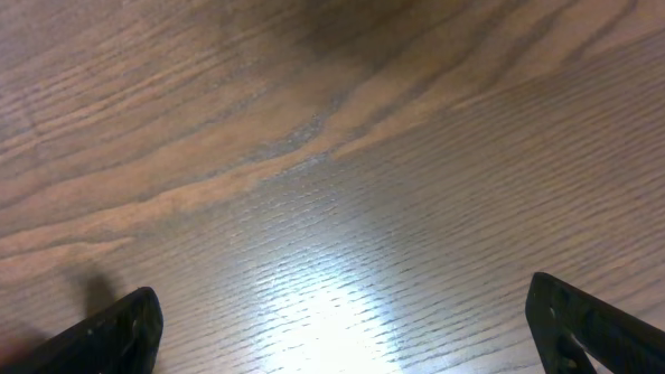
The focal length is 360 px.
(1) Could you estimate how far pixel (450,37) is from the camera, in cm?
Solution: Approximately 20.3 cm
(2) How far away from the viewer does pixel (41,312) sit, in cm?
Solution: Approximately 24.5 cm
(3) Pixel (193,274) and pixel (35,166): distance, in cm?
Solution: Approximately 12.3 cm
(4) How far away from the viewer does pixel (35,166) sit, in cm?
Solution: Approximately 23.1 cm
